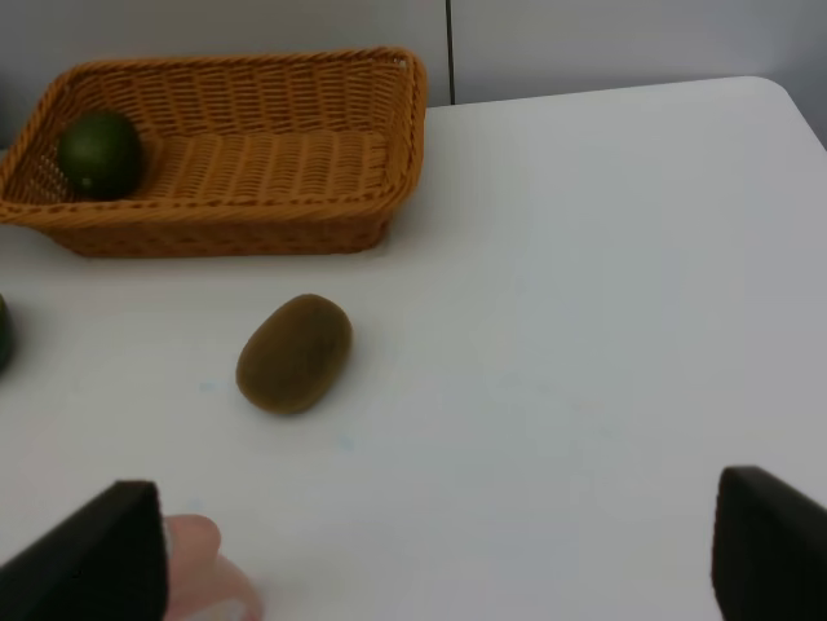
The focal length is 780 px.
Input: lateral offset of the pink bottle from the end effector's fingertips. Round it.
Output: Left by 3 inches
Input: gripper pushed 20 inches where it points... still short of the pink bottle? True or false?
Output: False
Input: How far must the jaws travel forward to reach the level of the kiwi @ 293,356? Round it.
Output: Around 12 inches
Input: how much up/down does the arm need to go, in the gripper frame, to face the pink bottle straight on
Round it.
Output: Down by 7 inches
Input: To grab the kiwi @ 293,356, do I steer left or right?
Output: Left
